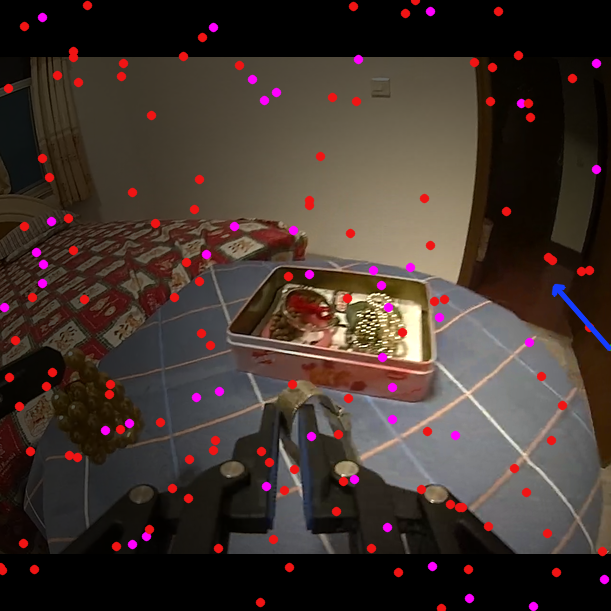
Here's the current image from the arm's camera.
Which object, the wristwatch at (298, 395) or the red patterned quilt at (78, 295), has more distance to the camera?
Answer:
the red patterned quilt
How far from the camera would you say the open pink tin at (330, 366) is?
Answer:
25.4 centimetres
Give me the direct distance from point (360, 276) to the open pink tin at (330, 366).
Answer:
15.1 centimetres
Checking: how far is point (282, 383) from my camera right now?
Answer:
27.8 centimetres
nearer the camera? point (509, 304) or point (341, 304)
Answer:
point (341, 304)
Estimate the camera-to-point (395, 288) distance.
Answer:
36.0 centimetres
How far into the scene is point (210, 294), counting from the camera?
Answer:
40.7 centimetres
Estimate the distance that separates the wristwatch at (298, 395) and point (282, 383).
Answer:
15.9 centimetres
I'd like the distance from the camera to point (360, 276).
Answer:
36.5 centimetres
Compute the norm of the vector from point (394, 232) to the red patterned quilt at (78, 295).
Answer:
135.6 centimetres
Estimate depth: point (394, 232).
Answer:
141.1 centimetres
